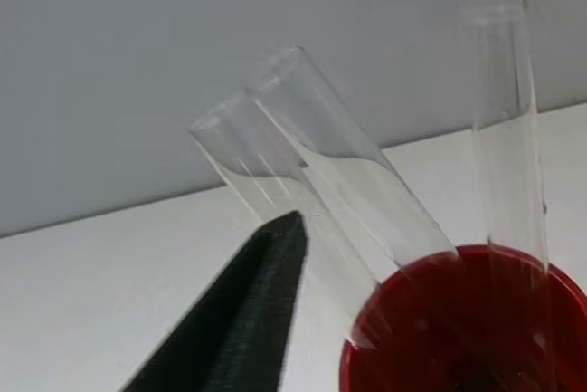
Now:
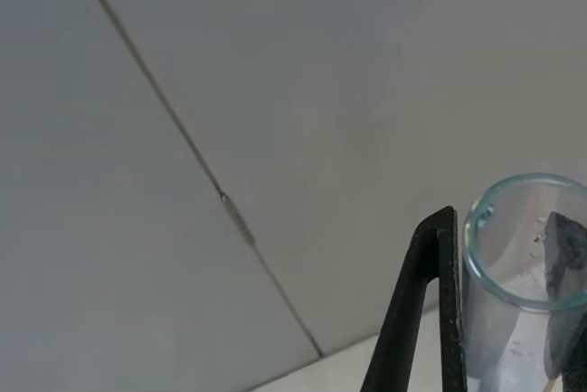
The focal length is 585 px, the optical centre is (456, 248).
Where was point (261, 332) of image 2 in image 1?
[456, 35]
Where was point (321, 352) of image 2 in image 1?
[521, 102]
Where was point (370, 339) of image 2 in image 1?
out of view
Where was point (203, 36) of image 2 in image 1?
out of view
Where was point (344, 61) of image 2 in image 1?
out of view
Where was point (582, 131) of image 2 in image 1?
out of view
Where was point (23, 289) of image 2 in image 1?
out of view
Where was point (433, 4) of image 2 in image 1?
out of view
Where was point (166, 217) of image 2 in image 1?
out of view
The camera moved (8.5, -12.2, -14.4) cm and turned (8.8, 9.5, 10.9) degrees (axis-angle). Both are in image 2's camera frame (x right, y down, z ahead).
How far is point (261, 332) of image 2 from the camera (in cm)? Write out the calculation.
In image 1: (456, 35)
Lens distortion: small
With the camera's turn undone = (456, 35) rotated by (-8.8, -9.5, -10.9) degrees = (329, 142)
Disparity in y = 142 - 332 = -190 px
Pixels from centre = 142 - 248 = -106 px
Depth = (focal length * move down - pixels from centre * move ahead) / disparity = (585 * (-12.2) - (-106) * (-14.4)) / (-190) = (-7137 - 1526.4) / (-190) = -8663.4 / (-190) = 45.6 cm
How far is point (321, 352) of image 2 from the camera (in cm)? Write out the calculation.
In image 1: (521, 102)
Lens distortion: small
With the camera's turn undone = (521, 102) rotated by (-8.8, -9.5, -10.9) degrees = (404, 194)
Disparity in y = 194 - 352 = -158 px
Pixels from centre = 194 - 248 = -54 px
Depth = (focal length * move down - pixels from centre * move ahead) / disparity = (585 * (-12.2) - (-54) * (-14.4)) / (-158) = (-7137 - 777.6) / (-158) = -7914.6 / (-158) = 50.1 cm
